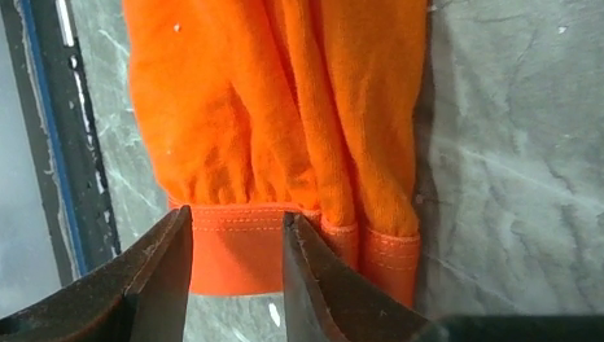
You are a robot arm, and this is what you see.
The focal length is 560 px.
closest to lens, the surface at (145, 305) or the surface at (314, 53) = surface at (145, 305)
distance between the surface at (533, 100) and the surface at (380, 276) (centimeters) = 5.2
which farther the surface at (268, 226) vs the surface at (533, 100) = surface at (268, 226)
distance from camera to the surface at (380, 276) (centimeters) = 13.5
